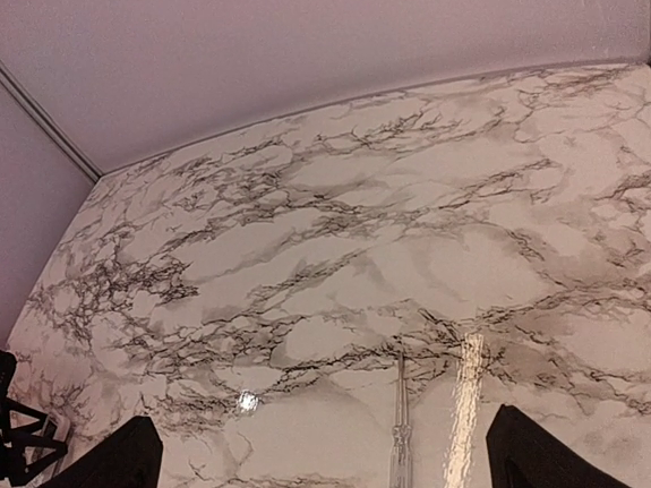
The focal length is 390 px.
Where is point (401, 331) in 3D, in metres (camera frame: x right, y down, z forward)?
(0.061, 0.069, 0.303)

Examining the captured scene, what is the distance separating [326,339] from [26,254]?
2.642 feet

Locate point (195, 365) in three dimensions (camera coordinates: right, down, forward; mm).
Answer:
(-132, 123, 369)

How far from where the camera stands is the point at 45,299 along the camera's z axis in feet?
2.03

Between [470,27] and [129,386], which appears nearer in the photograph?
[129,386]

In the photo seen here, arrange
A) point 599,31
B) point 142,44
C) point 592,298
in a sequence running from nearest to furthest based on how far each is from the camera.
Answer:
point 592,298
point 599,31
point 142,44

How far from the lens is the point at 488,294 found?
0.29 metres

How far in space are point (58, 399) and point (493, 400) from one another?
537 millimetres

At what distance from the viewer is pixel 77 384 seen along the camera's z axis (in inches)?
16.92

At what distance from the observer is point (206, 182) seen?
57.9 centimetres

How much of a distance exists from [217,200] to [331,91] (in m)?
0.24

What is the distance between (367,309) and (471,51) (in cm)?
38.3

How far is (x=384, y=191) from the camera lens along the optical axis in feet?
1.33

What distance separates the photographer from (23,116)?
719 millimetres

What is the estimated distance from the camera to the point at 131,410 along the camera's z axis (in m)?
0.37

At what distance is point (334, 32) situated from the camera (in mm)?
496

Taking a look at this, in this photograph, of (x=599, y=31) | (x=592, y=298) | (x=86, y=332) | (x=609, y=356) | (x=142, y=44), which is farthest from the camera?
(x=142, y=44)

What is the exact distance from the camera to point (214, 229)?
1.623 feet

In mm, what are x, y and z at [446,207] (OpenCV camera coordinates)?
(115, -34, 359)

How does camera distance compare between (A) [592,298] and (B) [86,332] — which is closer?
(A) [592,298]

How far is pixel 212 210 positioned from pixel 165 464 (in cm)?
33.5

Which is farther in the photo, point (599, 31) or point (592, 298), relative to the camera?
point (599, 31)

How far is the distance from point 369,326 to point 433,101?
1.012 ft
